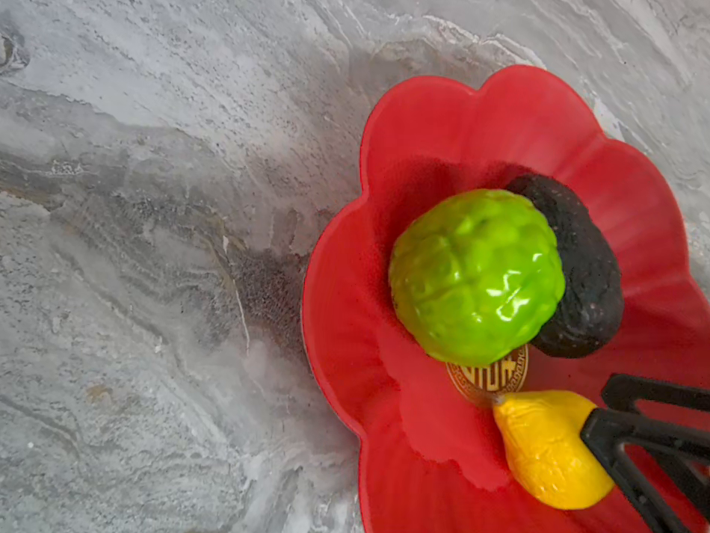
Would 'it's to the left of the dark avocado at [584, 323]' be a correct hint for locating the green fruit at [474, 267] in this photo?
yes
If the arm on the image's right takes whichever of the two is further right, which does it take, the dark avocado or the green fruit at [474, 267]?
the dark avocado
